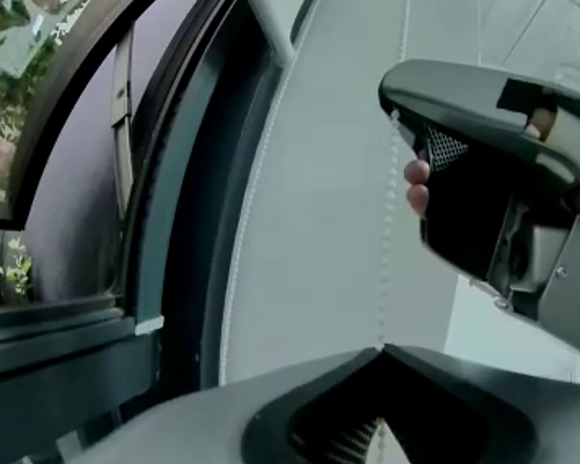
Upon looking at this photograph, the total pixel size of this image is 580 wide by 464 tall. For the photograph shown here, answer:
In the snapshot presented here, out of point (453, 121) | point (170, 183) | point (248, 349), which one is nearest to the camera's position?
point (453, 121)

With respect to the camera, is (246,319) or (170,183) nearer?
(170,183)

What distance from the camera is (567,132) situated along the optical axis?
0.053 m

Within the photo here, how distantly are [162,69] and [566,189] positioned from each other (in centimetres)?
41.7

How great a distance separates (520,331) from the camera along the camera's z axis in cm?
118.5

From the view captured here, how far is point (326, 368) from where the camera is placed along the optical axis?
0.085m

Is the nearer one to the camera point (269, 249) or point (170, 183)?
point (170, 183)

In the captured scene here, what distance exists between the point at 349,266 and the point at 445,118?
0.161m

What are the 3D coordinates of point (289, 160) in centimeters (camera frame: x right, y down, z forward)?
(-0.3, -7.4, 25.4)

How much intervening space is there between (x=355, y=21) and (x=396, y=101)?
244 mm

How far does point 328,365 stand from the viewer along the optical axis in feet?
0.287

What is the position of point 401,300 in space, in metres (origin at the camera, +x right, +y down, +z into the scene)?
(0.100, 0.065, 0.204)

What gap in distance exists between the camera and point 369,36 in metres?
0.239

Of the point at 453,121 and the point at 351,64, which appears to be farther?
the point at 351,64

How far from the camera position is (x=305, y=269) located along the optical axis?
23.9 centimetres

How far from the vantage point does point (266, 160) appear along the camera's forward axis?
0.263 metres

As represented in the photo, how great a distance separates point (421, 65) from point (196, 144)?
0.217 metres

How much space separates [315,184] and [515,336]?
78.84 inches

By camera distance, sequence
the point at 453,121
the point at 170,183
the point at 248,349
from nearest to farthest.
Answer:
the point at 453,121 → the point at 170,183 → the point at 248,349

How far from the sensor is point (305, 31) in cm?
26.6

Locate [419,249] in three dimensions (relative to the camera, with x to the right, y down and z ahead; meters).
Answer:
(0.116, 0.017, 0.201)

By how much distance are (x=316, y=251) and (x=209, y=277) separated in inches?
4.09

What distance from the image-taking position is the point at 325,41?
257 millimetres
